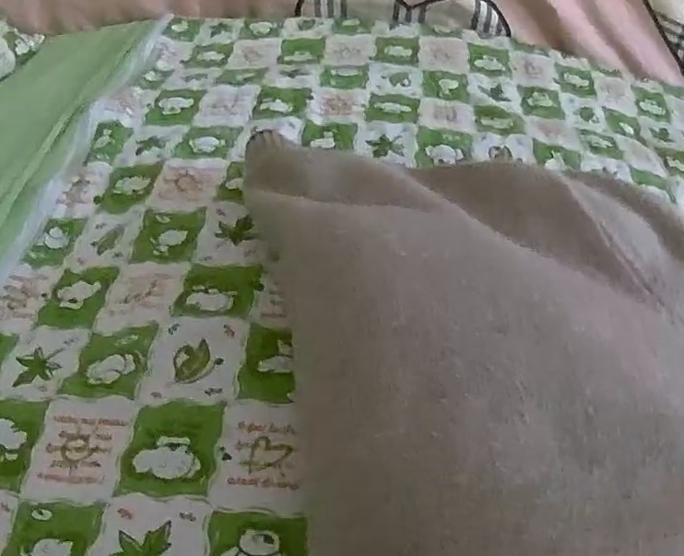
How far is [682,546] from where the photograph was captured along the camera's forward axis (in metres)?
0.144

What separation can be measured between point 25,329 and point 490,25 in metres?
0.473

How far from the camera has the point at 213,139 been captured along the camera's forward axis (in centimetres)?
38.5

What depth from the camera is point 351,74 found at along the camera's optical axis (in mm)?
446

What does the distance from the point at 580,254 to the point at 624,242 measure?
3.0cm

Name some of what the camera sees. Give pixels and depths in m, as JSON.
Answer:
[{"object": "folded garment", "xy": [526, 460], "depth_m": 0.154}, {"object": "green checked sheet", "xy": [130, 442], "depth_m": 0.216}]

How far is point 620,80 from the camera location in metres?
0.481

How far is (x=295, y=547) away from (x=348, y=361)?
71mm

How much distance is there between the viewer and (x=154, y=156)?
1.211ft

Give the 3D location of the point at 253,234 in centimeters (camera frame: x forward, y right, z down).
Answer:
(31.9, -4.9, -2.5)

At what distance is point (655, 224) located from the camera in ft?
0.903

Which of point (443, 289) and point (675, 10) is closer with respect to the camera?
point (443, 289)

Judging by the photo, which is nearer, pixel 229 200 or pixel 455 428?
pixel 455 428

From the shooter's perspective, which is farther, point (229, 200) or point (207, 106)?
point (207, 106)

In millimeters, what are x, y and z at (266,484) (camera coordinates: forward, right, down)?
(205, -29, 77)

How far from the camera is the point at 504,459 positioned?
15.4 centimetres

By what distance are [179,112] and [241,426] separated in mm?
275

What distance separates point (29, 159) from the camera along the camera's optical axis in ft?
1.233
